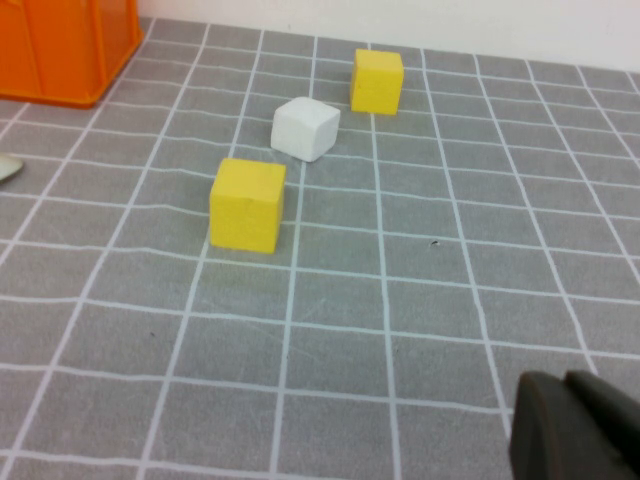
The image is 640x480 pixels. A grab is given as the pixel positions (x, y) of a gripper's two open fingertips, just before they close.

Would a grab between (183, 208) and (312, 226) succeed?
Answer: Yes

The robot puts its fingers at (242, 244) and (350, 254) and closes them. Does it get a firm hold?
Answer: No

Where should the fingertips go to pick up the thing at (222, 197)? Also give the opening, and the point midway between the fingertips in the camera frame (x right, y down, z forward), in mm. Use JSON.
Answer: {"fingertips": [[195, 211], [298, 223]], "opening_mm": 58, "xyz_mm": [-40, -20, 341]}

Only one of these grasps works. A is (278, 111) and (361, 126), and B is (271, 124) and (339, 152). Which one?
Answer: B

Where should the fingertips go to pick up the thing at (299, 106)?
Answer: [[260, 130], [348, 146]]

